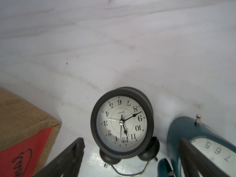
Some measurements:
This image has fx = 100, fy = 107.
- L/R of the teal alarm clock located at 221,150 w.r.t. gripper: right
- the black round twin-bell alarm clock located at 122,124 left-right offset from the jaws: 1.1 cm left
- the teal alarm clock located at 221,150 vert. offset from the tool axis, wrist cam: 1.8 cm down
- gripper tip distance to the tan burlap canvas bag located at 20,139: 15.2 cm
